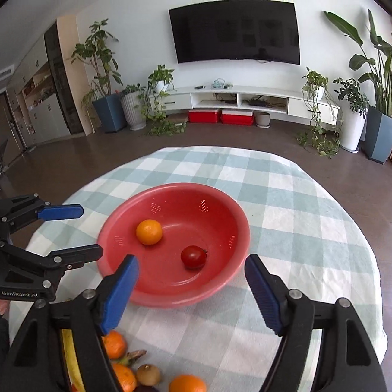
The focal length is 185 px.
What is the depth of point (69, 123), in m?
2.525
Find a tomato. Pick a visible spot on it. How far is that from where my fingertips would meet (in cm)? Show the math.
Where the fingertips would meet: at (192, 260), depth ~ 12.9 cm
Tomato: at (193, 256), depth ~ 23.0 cm
Ahead = object depth - fingertip depth = 23.0 - 12.9 = 10.1 cm
Right of the fingertips ~ 0.1 cm
Down from the fingertips ~ 2.4 cm
Total distance = sqrt(ahead**2 + right**2 + down**2) = sqrt(10.1**2 + 0.1**2 + 2.4**2) = 10.4 cm
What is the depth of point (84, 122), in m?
2.432
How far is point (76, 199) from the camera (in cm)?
39.5
